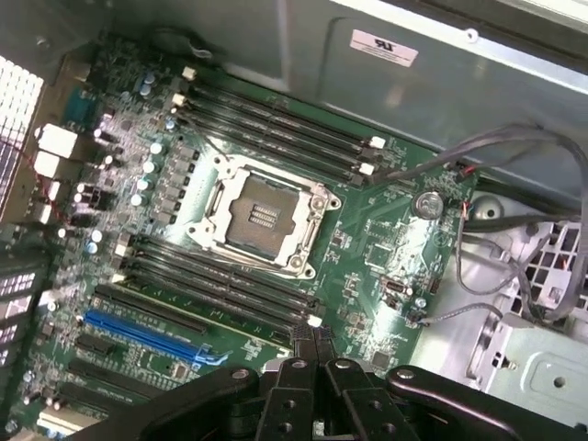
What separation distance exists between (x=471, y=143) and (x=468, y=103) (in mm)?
21

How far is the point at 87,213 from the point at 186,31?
153mm

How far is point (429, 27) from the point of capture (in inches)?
4.99

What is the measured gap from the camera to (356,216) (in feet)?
0.90

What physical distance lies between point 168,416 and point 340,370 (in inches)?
1.93

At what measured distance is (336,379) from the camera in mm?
99

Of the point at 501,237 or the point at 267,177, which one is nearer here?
the point at 267,177

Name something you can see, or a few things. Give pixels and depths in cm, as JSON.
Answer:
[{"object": "motherboard", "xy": [367, 239], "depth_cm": 27.6}]

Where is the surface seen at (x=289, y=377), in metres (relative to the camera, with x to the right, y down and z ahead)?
(-0.001, 0.041, 0.098)

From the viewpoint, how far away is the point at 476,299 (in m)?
0.28

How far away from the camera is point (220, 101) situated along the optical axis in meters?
0.27

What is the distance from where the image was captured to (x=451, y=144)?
255mm

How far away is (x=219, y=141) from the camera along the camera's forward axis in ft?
0.90

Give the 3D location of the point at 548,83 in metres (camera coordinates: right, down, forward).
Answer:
(0.097, -0.054, 0.135)

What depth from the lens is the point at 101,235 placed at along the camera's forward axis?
27.1 centimetres

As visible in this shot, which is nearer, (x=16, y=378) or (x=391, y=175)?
(x=391, y=175)

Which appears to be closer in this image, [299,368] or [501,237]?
[299,368]

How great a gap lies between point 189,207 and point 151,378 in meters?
0.14
